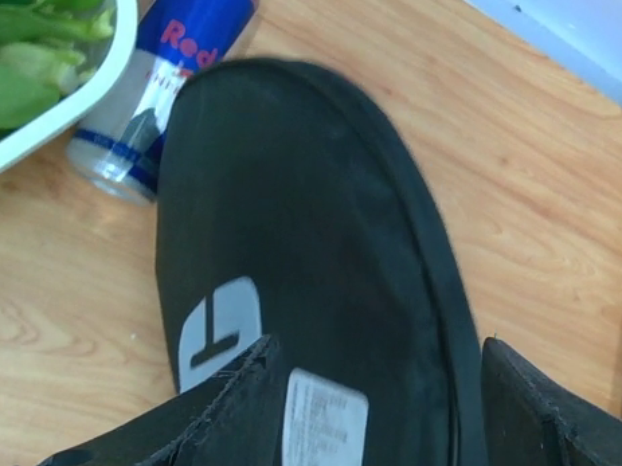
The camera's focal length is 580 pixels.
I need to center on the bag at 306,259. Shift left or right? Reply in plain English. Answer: Left, I think.
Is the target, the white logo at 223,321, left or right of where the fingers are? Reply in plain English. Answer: Left, no doubt.
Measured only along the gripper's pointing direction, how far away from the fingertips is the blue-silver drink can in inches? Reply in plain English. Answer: The blue-silver drink can is 8.5 in ahead.
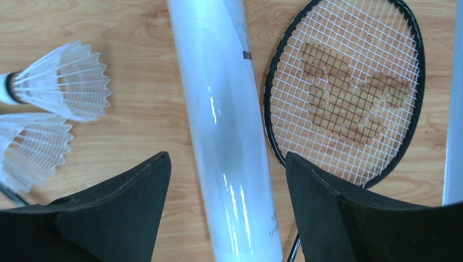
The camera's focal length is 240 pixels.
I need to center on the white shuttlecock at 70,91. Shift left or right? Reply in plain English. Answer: Left, I think.
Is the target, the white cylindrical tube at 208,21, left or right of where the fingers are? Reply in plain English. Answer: Left, no doubt.
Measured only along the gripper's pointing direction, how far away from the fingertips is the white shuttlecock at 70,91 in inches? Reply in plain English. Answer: The white shuttlecock at 70,91 is 3.1 in ahead.
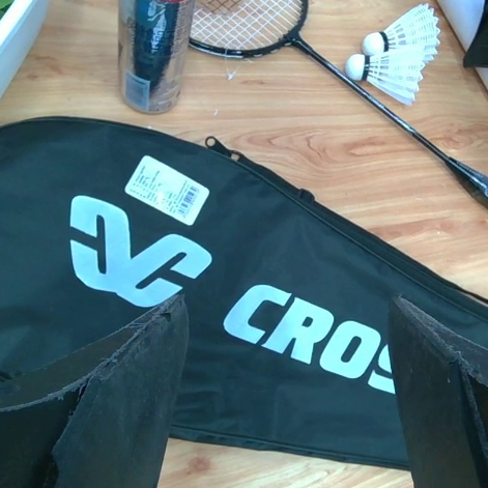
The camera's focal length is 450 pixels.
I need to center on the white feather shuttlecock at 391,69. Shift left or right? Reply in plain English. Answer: Right, I think.
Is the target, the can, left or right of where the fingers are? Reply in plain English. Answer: Left, no doubt.
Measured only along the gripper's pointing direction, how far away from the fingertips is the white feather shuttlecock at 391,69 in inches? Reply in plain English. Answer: The white feather shuttlecock at 391,69 is 14.2 in ahead.
